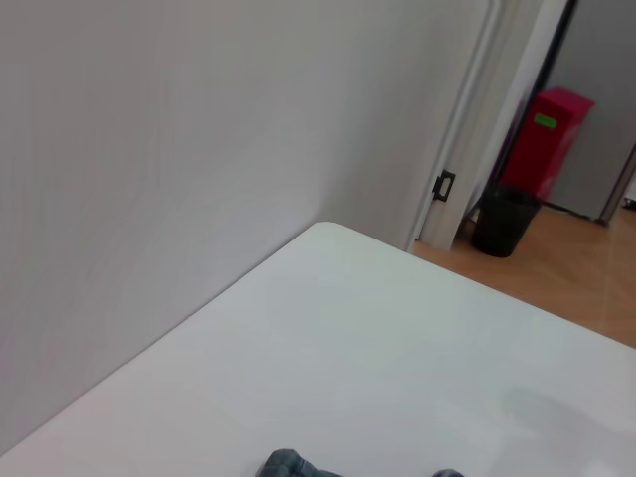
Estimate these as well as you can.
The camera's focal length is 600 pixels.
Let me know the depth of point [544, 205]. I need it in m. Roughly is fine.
The camera is 2.8 m from point [544, 205].
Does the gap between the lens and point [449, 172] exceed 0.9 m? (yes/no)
yes
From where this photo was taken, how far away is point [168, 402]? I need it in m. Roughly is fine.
0.5 m.
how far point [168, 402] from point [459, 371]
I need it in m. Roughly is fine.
Straight line: 0.3 m.
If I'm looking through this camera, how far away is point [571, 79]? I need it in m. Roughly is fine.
Somewhere near 2.5 m.
